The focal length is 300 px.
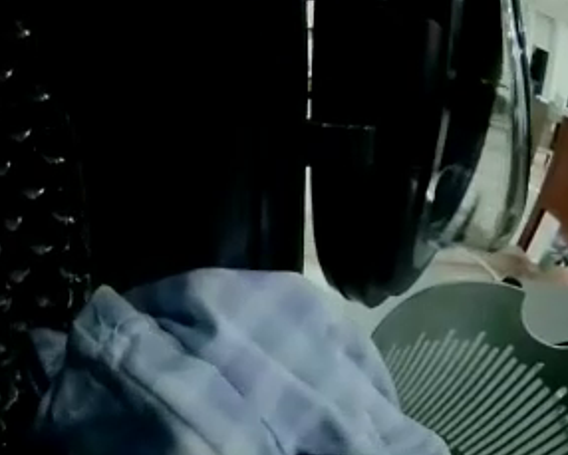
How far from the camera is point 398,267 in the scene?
217 millimetres

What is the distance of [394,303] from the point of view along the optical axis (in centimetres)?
25.5

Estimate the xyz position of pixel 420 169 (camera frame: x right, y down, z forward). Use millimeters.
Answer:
(72, -32, 173)

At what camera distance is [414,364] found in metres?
0.335

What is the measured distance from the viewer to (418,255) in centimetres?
22.6

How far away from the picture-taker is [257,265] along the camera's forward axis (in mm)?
138

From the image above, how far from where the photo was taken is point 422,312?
29.0 cm

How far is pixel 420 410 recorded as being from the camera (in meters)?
0.383

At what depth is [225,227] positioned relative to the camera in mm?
119

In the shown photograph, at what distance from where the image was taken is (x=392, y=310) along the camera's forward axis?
0.826ft
